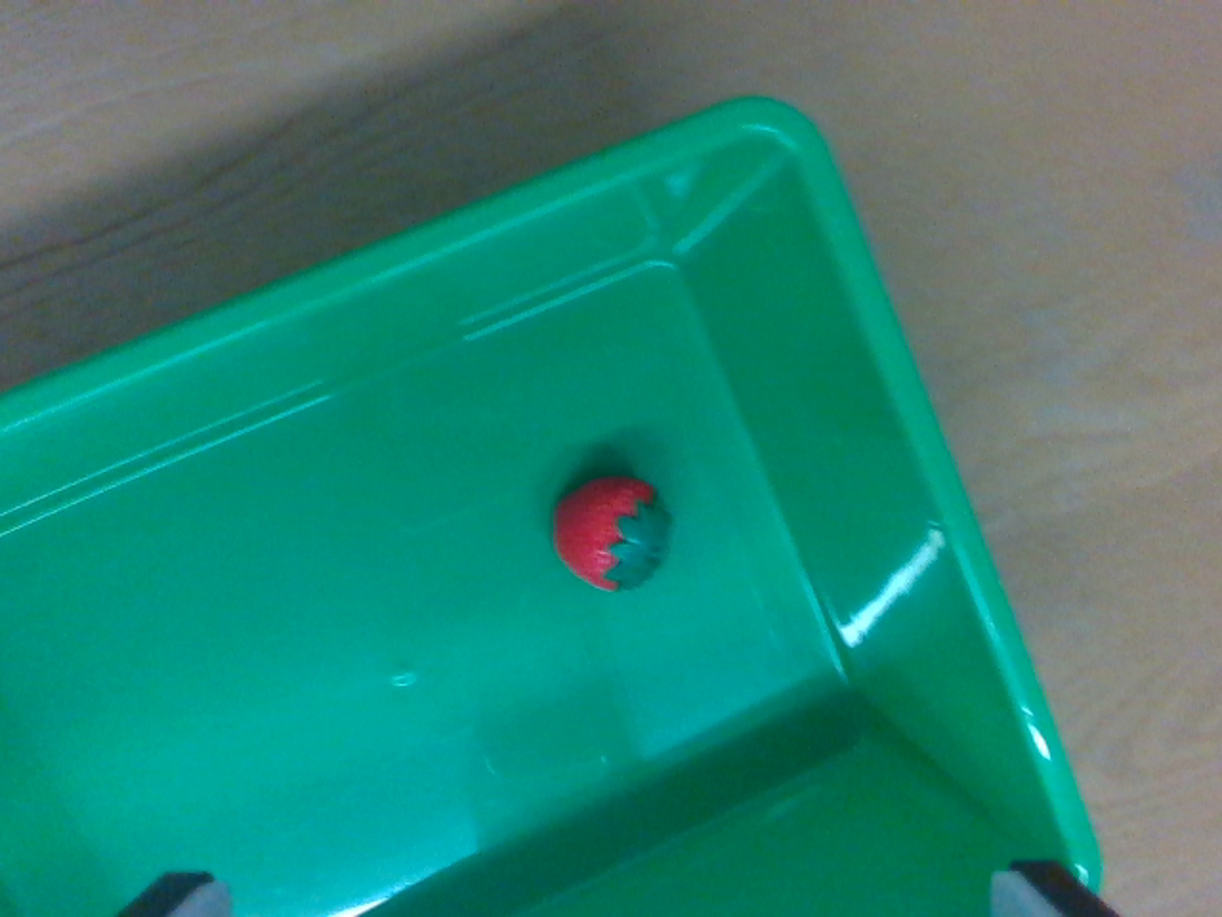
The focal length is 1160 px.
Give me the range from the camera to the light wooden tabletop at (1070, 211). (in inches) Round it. Roughly 12 in
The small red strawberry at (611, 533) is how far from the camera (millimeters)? Roughly 294 mm
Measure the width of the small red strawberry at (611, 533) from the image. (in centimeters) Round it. Roughly 3 cm
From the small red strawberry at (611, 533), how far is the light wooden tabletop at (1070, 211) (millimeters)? Roughly 149 mm
